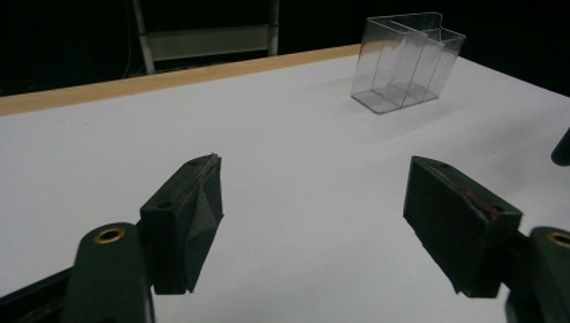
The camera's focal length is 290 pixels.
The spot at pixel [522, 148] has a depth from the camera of 34.0 cm.
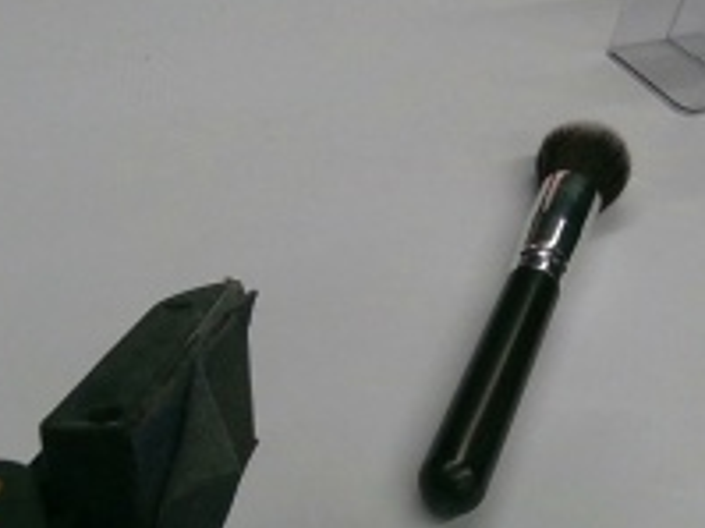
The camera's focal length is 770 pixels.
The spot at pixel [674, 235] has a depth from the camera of 27.0 cm.
